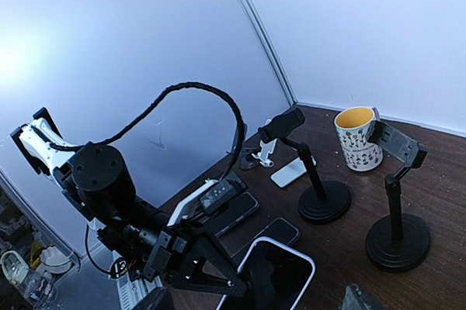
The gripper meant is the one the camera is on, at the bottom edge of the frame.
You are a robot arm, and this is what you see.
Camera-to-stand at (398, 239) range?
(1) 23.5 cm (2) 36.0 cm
(2) 36.0 cm

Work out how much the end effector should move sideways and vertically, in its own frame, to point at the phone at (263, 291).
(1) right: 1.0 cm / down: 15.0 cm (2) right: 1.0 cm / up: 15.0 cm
(1) right: 1.0 cm / down: 15.0 cm

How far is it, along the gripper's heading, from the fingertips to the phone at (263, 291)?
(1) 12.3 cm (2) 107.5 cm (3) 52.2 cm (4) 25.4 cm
(1) 12.3 cm

